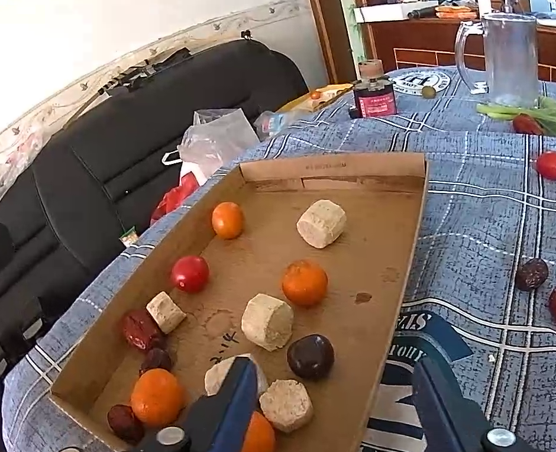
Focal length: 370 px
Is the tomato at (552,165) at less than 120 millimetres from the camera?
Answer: no
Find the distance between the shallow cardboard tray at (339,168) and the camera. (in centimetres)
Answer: 34.6
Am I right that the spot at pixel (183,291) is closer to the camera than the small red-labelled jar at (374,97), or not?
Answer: yes
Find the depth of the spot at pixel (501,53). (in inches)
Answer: 15.1
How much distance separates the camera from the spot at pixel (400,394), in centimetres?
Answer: 16.7
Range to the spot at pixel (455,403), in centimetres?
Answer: 7.6
